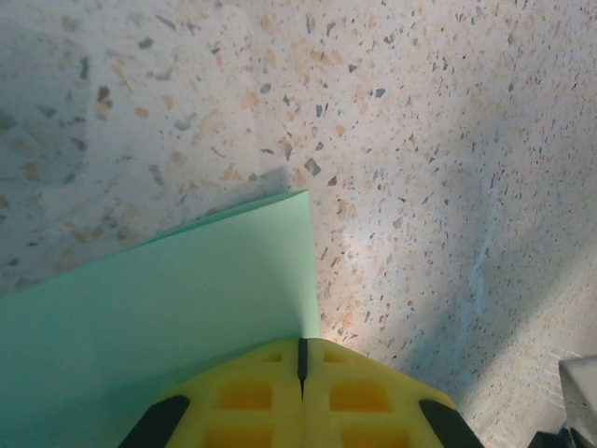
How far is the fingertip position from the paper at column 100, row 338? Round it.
Approximately 0.05 meters.

